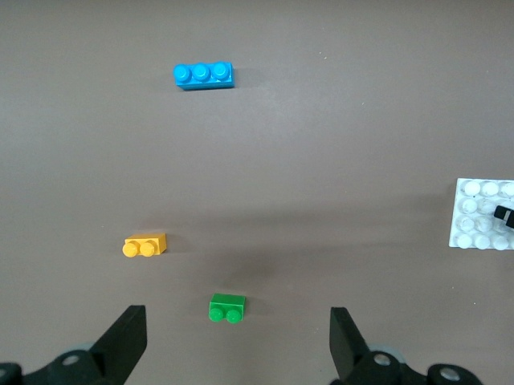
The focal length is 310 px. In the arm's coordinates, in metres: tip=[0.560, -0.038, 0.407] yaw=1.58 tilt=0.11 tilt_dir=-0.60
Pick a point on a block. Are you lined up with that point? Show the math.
Block: at (201, 75)
Spot straight below the gripper: (267, 190)
Gap right in the image ≈ -0.101 m
Gap up in the image ≈ 0.195 m
Image right, in the arm's axes = (cos(yaw), sin(yaw)) = (cos(1.58), sin(1.58)) = (-0.009, 1.000)
Image up, in the arm's axes = (-sin(yaw), cos(yaw)) = (-1.000, -0.009)
Move = gap right · image right + gap up · image up = -0.101 · (-0.009, 1.000) + 0.195 · (-1.000, -0.009) = (-0.194, -0.103) m
Target = tip + move = (0.560, -0.038) + (-0.194, -0.103) = (0.366, -0.141) m
Distance to move = √((-0.194)² + (-0.103)²) = 0.220 m
Lined up (within 0.02 m)? 0.220 ≥ 0.02, so no
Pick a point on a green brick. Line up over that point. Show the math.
Green brick: at (227, 306)
Spot straight below the gripper: (267, 190)
Gap right in the image ≈ -0.075 m
Gap up in the image ≈ -0.207 m
Image right, in the arm's axes = (cos(yaw), sin(yaw)) = (cos(1.58), sin(1.58)) = (-0.009, 1.000)
Image up, in the arm's axes = (-sin(yaw), cos(yaw)) = (-1.000, -0.009)
Move = gap right · image right + gap up · image up = -0.075 · (-0.009, 1.000) + (-0.207) · (-1.000, -0.009) = (0.208, -0.073) m
Target = tip + move = (0.560, -0.038) + (0.208, -0.073) = (0.768, -0.111) m
Distance to move = √(0.208² + (-0.073)²) = 0.220 m
Already lined up (within 0.02 m)? 0.220 ≥ 0.02, so no
